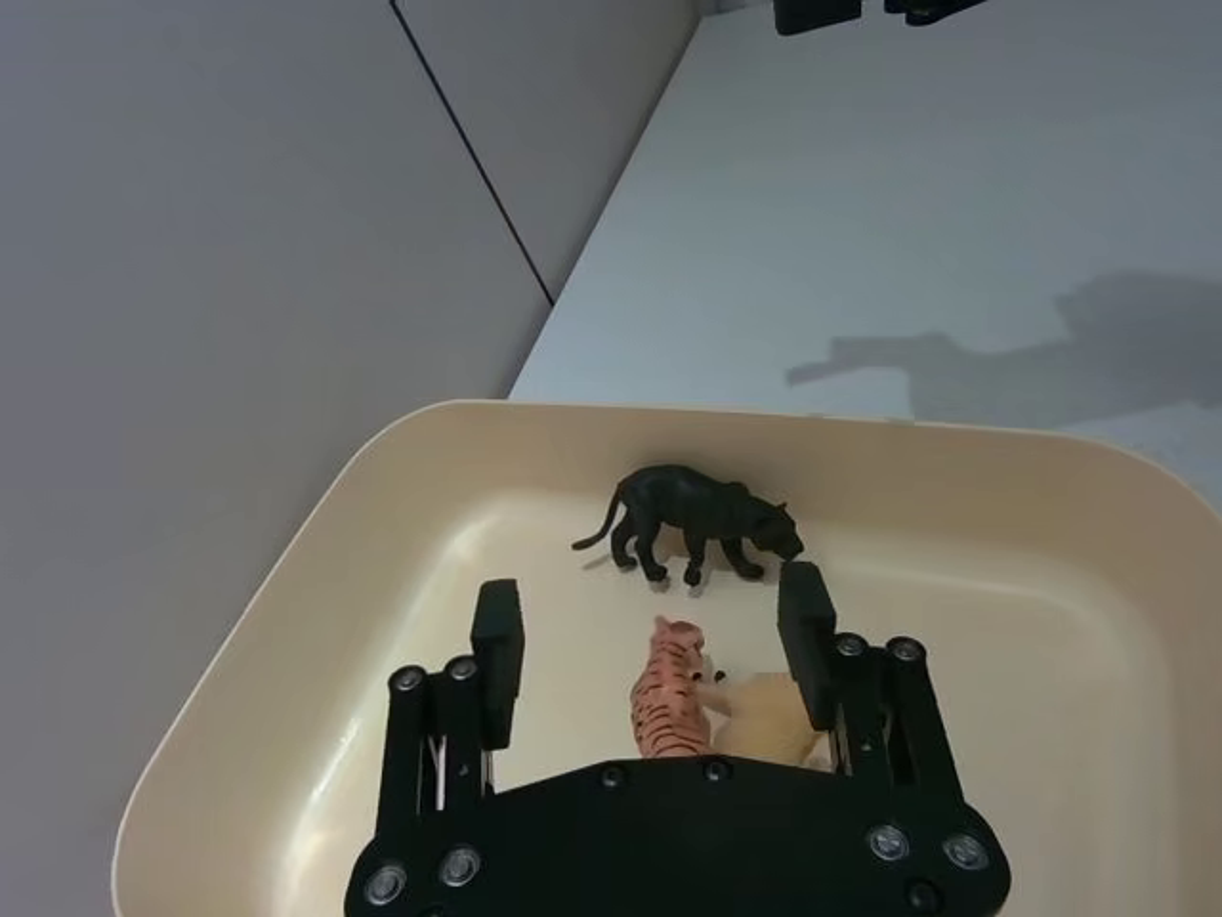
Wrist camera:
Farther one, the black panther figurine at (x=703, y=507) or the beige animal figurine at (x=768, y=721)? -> The black panther figurine
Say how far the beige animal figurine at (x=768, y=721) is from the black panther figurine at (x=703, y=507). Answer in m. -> 0.093 m
